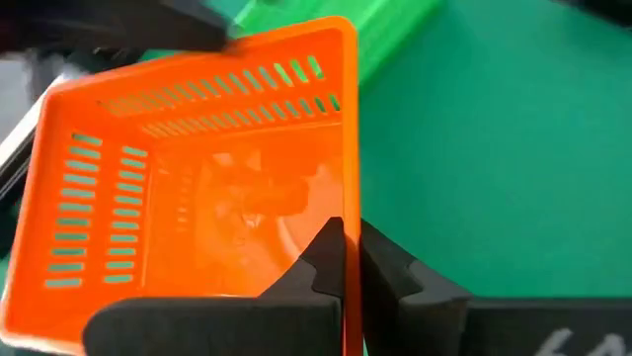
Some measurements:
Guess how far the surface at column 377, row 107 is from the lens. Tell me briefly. Estimated at 10.6 inches.
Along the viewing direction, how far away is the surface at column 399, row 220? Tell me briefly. I'd say 9.2 inches.
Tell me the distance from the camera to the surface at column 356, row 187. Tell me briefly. I'd say 3.7 inches.
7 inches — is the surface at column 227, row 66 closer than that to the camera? Yes.
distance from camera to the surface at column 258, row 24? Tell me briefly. That's 11.3 inches.
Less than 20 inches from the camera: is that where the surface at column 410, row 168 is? Yes.
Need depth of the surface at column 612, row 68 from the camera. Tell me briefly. Approximately 7.9 inches.
